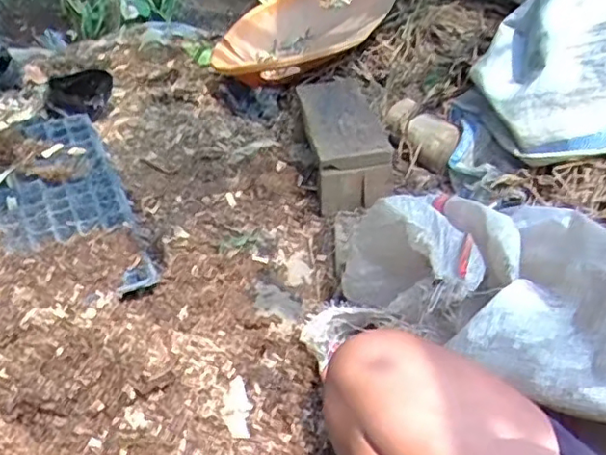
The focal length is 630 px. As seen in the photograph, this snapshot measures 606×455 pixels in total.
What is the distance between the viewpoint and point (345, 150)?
1062 mm

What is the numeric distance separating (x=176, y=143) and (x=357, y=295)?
1.968ft

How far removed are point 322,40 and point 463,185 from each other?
2.279 feet

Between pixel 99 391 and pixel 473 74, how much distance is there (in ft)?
2.986

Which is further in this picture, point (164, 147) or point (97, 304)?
point (164, 147)

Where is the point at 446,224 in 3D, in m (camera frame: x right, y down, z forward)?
(0.182, -0.004, 0.802)

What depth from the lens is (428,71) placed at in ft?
4.146

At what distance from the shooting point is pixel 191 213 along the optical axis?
3.658 feet

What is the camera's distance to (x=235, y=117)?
53.48 inches

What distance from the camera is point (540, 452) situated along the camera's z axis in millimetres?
533

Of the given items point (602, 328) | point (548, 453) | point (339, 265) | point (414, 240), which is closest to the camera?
point (548, 453)

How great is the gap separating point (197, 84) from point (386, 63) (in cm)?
45.5

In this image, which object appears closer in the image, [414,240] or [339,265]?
[414,240]

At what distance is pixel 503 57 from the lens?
1115 mm

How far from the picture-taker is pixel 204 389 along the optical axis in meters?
0.673

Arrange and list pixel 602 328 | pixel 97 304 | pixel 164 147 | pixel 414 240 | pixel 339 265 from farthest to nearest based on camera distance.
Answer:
pixel 164 147
pixel 339 265
pixel 97 304
pixel 414 240
pixel 602 328

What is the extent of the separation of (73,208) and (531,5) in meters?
0.853

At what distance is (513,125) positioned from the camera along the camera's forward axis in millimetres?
1065

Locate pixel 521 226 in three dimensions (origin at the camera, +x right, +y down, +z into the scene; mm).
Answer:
(274, -2, 794)

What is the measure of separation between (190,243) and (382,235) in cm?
36.9

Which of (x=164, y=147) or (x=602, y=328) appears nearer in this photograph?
(x=602, y=328)

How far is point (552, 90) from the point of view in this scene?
1038 mm

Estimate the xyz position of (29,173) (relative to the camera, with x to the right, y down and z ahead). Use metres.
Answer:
(-0.475, -0.094, 1.097)
